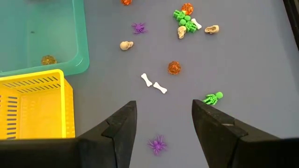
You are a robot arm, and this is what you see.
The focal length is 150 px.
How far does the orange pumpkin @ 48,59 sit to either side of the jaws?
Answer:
left by 18.7 centimeters
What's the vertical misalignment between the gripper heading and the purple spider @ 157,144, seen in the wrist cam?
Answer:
down by 12.5 centimeters
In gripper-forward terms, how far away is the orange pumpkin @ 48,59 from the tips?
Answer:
16.6 centimeters
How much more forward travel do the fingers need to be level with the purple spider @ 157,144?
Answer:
10.0 centimeters
